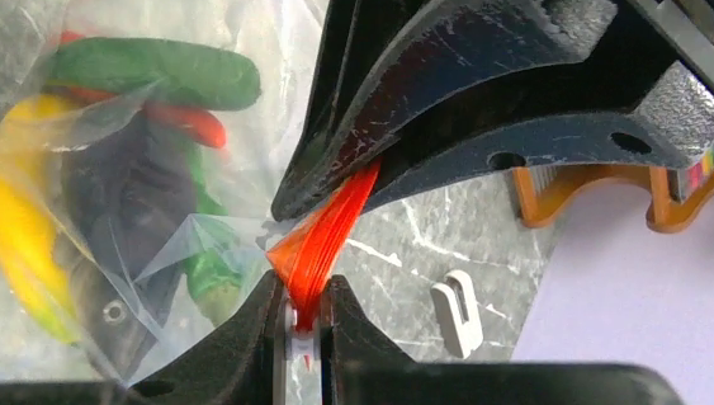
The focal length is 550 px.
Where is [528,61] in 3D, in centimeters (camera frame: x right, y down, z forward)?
(3.1, -2.5, 10.1)

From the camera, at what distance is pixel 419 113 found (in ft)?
0.428

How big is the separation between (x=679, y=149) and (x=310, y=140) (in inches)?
4.00

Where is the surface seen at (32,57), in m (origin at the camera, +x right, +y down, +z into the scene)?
(-0.202, -0.090, 0.332)

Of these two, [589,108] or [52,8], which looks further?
[52,8]

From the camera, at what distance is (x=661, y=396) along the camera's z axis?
0.033 m

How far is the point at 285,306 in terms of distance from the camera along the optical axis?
131 mm

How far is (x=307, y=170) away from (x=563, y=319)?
0.648 meters

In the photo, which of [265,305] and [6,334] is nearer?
[265,305]

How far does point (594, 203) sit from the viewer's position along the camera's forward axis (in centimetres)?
76.3

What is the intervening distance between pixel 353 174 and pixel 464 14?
0.218 feet

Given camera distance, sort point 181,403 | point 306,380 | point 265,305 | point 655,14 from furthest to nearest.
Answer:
point 306,380 → point 265,305 → point 655,14 → point 181,403

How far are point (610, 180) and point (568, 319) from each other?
185 mm

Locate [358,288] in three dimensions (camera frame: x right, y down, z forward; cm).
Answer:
(0.1, 8.6, 54.6)

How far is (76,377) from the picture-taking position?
1.250 feet

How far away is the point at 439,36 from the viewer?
10.6 cm

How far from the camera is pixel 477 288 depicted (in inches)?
26.40

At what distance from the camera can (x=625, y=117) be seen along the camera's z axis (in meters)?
0.102

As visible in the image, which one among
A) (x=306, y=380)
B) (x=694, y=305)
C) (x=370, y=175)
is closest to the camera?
(x=370, y=175)

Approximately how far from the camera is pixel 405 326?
1.973 feet

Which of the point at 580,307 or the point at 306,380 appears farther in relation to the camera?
the point at 580,307
